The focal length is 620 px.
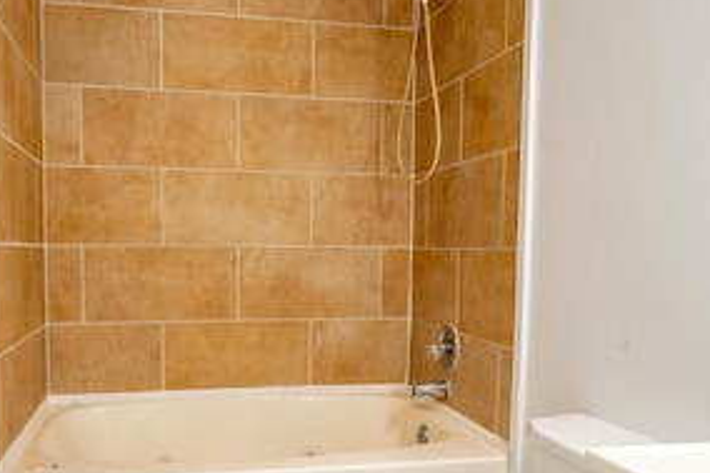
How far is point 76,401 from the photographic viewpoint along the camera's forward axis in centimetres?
223

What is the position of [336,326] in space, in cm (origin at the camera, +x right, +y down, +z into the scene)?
(-10, 39, 259)

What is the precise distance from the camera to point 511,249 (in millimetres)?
1942

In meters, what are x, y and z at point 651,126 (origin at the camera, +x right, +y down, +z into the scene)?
(0.63, -0.23, 1.48)

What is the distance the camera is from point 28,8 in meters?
2.05

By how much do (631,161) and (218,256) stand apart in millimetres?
1517

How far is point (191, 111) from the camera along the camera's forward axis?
95.1 inches

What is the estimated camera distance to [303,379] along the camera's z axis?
2543 millimetres

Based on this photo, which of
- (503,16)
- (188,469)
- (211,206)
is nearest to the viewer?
(188,469)

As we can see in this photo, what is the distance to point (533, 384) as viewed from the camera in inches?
72.5

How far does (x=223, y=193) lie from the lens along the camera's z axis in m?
2.45

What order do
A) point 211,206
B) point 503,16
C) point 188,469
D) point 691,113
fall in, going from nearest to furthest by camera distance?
1. point 691,113
2. point 188,469
3. point 503,16
4. point 211,206

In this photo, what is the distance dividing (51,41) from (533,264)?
6.18 ft

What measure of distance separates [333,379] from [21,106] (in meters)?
1.56

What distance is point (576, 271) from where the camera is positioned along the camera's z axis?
5.55 ft

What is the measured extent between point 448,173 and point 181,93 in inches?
42.1

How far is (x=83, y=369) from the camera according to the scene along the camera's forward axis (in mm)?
2271

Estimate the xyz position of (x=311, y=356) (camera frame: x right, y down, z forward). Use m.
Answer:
(-0.20, 0.51, 2.55)

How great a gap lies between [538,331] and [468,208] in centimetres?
55

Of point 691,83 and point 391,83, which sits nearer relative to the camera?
point 691,83

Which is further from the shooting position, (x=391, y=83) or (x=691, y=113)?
(x=391, y=83)

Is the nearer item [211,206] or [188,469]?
[188,469]

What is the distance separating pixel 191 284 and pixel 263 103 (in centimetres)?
78
